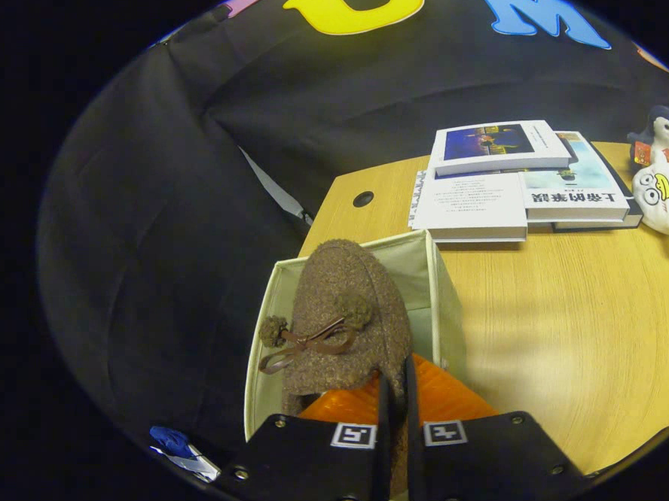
Between the book at (575, 197) and the brown shoe at (349, 321), the object deeper in the scene is the book.
Of the surface at (282, 288) and the surface at (440, 91), the camera is farther from the surface at (440, 91).
The camera depth at the surface at (480, 411) is 0.064 m.
Of the surface at (372, 217) and the surface at (417, 398), the one nearer the lens is the surface at (417, 398).
The surface at (441, 231) sits deeper in the scene than the surface at (346, 411), by 0.241 m.
distance from the book at (575, 197) to the brown shoe at (349, 321) is roughly 0.342 m
